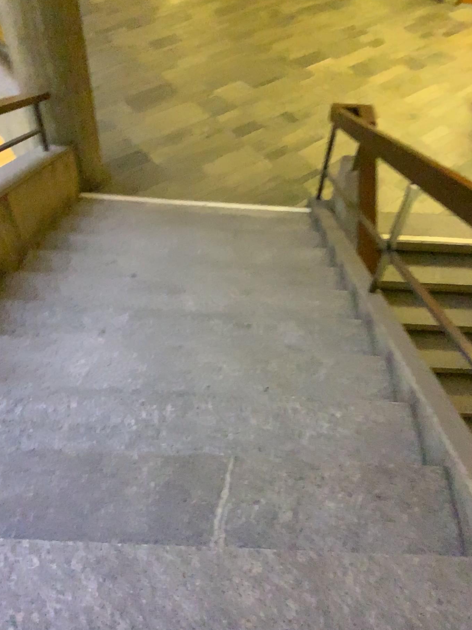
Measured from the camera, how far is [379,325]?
274 cm

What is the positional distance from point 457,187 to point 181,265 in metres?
1.75

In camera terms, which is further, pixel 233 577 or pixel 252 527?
pixel 252 527

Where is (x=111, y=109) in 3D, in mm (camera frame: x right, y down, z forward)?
(-1033, -1706, 4548)

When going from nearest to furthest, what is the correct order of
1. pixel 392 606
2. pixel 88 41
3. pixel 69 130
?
pixel 392 606
pixel 88 41
pixel 69 130

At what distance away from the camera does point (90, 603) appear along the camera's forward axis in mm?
1340

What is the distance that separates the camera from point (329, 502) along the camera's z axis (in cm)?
169

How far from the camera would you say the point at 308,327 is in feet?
8.97

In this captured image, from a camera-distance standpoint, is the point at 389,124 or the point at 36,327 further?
the point at 389,124

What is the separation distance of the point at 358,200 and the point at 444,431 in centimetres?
236

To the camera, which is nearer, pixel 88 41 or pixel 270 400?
pixel 270 400

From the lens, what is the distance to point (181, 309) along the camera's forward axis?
2798mm

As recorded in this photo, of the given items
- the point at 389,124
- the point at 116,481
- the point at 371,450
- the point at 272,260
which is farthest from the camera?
the point at 389,124

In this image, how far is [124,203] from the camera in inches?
175

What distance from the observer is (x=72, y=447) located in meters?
1.80

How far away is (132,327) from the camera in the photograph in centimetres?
258

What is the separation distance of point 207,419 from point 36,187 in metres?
2.13

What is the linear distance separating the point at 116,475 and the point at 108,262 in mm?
1800

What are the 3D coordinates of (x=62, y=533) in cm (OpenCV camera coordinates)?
(-50, 62, 158)

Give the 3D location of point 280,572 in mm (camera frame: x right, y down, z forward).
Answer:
(113, 654, 1413)

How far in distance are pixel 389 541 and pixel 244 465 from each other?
1.60 ft

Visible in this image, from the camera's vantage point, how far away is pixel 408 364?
2277 mm

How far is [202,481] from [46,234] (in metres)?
2.45
